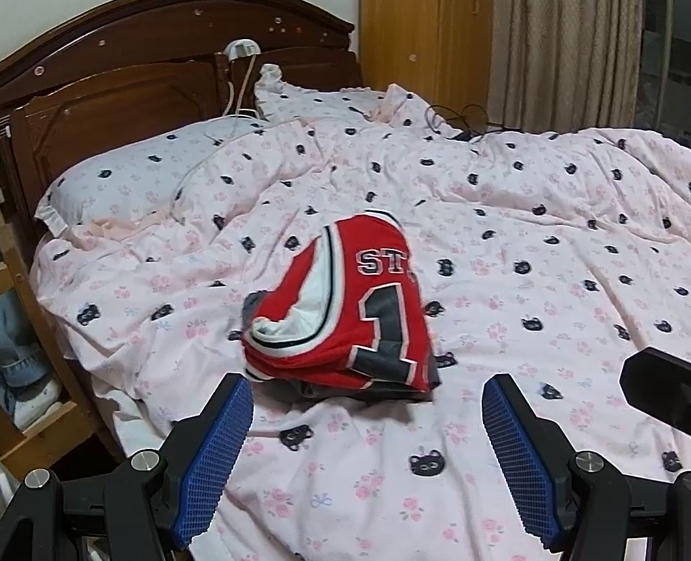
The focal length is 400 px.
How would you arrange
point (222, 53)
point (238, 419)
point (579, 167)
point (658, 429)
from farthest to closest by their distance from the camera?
point (222, 53) → point (579, 167) → point (658, 429) → point (238, 419)

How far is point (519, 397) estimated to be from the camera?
0.098 m

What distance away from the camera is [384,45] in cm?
159.7

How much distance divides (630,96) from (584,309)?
5.728 ft

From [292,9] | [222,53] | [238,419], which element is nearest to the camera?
[238,419]

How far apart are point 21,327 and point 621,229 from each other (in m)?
1.176

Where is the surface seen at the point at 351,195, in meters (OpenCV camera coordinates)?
(0.012, -0.187, 0.868)

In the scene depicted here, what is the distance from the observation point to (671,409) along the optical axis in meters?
0.078

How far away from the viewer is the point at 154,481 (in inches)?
2.85

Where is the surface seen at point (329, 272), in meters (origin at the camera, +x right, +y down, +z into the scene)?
(-0.017, -0.009, 0.422)

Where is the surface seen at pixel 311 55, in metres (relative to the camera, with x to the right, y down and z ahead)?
(-0.142, -0.898, 1.426)

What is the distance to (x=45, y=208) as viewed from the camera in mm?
760

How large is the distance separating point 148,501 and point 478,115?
226.6 centimetres

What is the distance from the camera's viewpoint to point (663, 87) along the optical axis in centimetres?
140.2

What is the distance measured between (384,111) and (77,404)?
1226 mm

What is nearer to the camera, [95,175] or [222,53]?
[95,175]

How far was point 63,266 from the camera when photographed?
0.544 metres

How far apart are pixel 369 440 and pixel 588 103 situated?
206.8 centimetres

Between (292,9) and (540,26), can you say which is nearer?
(292,9)

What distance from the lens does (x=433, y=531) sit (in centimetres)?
27.0

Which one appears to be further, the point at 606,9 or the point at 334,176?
the point at 606,9

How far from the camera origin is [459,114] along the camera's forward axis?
1.778 m

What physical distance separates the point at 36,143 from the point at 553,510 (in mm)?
1149
